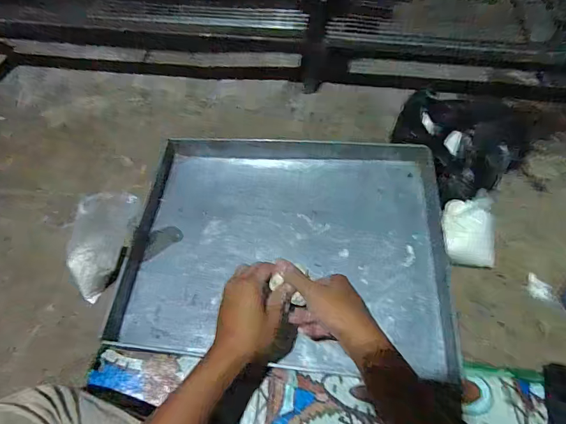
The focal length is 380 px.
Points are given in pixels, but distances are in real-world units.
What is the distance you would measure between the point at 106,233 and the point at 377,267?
1.487 ft

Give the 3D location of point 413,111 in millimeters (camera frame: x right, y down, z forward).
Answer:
(249, -196, 762)

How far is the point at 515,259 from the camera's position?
0.676m

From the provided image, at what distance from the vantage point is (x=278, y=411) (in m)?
0.537

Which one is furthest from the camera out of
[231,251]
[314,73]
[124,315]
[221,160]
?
[314,73]

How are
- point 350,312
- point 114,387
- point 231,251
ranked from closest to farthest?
point 350,312, point 114,387, point 231,251

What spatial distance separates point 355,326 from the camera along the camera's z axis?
0.433 metres

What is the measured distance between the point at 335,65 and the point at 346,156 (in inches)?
11.47

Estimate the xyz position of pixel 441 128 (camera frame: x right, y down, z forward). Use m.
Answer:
(0.300, -0.160, 0.756)

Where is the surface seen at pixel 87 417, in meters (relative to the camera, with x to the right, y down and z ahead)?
(-0.220, 0.232, 0.414)

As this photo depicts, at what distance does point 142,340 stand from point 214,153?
0.383 meters

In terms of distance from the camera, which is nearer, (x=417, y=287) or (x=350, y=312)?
(x=350, y=312)

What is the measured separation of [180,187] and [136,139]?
0.227 metres

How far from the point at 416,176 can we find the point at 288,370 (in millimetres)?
417

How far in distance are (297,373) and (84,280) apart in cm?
37.1

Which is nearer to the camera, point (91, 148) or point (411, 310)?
point (411, 310)

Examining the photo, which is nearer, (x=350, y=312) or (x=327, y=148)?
(x=350, y=312)

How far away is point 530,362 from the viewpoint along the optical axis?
0.580 m

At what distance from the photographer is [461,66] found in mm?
963

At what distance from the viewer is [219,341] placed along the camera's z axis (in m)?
0.435

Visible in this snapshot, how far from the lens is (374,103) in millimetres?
883

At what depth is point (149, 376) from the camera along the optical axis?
1.825ft

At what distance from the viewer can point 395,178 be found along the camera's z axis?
0.736 m
